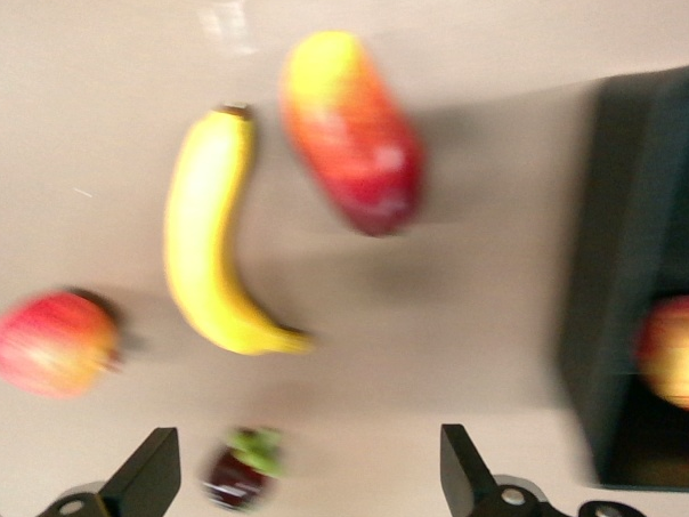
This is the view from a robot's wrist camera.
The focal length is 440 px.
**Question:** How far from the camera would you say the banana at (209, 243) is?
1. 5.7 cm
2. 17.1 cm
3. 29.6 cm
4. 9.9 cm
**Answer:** 3.

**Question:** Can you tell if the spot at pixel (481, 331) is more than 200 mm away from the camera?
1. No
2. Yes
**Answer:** 2.

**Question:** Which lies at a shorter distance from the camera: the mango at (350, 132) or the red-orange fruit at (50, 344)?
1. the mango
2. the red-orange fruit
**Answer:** 1.

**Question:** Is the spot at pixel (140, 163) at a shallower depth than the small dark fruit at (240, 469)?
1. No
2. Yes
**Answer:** 2.

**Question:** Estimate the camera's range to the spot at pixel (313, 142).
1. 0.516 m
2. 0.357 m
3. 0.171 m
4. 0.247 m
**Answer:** 4.

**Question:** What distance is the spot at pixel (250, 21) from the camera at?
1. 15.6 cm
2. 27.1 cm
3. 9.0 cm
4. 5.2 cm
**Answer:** 2.

